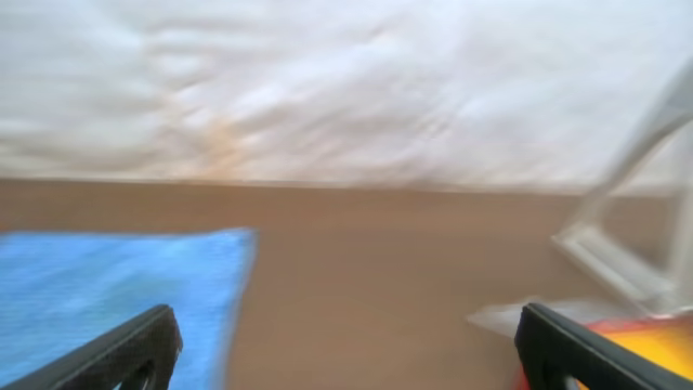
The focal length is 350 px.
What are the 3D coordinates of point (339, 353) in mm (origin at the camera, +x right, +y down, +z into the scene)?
(1, 139, 309)

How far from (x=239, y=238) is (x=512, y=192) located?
1.617ft

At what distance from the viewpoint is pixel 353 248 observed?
0.46 meters

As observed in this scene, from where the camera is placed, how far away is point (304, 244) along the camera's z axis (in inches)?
17.93

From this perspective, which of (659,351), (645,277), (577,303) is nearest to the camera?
(659,351)

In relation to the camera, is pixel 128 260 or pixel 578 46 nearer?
pixel 128 260

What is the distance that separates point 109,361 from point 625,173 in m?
0.54

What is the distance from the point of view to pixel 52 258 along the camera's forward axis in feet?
1.28

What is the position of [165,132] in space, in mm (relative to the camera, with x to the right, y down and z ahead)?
(-283, -104, 571)

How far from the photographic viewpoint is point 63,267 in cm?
38.0

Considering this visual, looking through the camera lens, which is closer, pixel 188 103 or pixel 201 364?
pixel 201 364

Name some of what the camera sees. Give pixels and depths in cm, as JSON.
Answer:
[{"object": "cloth", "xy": [108, 287], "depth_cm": 35.5}, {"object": "tip box", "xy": [644, 338], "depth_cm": 27.0}]

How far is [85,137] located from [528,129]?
0.76 m

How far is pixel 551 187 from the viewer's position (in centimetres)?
67.2

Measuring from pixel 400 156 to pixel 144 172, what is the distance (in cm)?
44.3

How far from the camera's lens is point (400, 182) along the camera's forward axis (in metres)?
0.65

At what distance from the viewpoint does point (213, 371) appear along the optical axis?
0.28 meters

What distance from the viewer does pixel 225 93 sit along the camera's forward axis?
55.8cm
